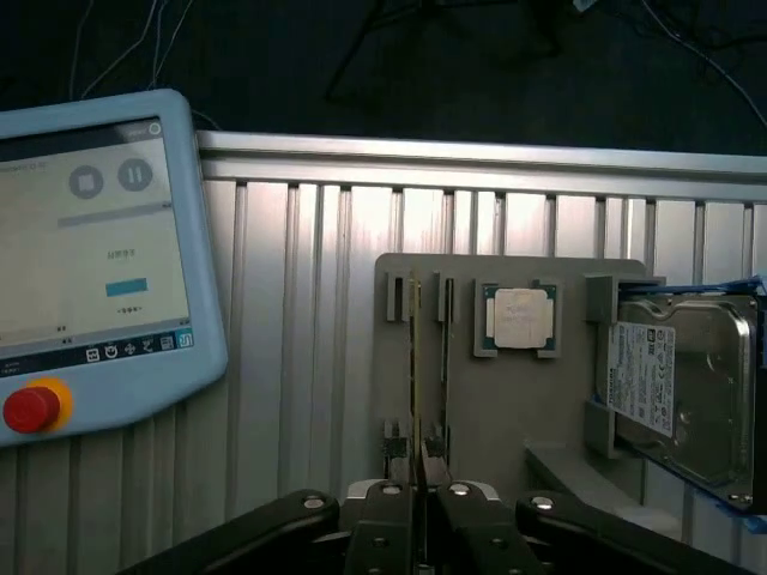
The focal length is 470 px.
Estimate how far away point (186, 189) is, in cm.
32.6
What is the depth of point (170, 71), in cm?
119.3
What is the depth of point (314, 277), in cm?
36.2
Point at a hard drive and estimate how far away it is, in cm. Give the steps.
Position in the image: (686, 392)
Edge pixels: (681, 295), (681, 476)
Apparent span = 476 − 295 = 181 px
Physical span ≈ 9.9 cm
Depth = focal length × physical span / apparent span = 470 × 9.9 / 181 = 25.7 cm
